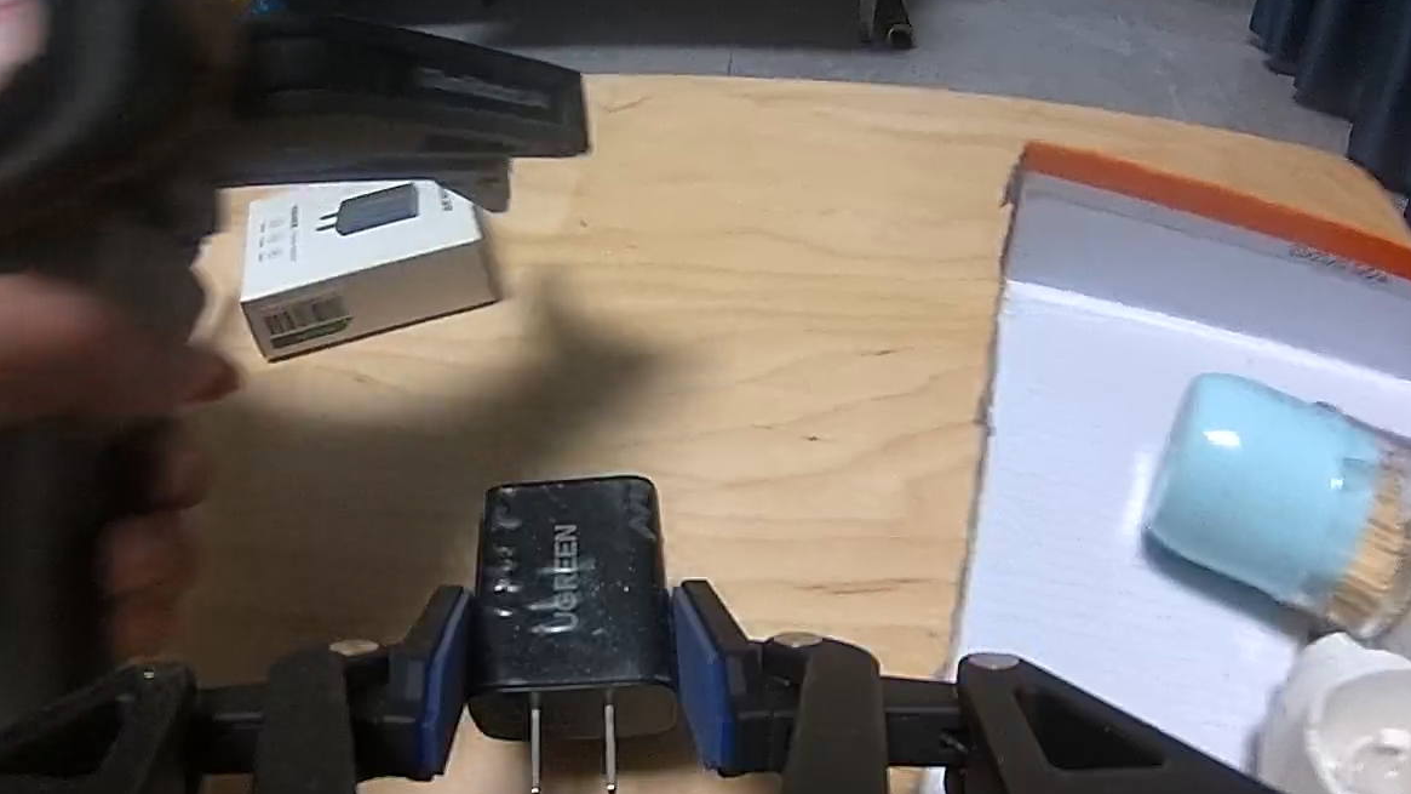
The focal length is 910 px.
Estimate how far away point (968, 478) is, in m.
0.213
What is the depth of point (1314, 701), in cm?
11.6
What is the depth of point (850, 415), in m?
0.231
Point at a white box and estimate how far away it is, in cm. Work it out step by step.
Location: (342, 264)
Endpoints: (243, 285), (481, 224)
Apparent size = √((481 − 243)² + (285 − 224)²) = 246 px
Actual size ≈ 7.6 cm
Depth = focal length × actual size / apparent size = 910 × 7.6 / 246 = 28.1 cm
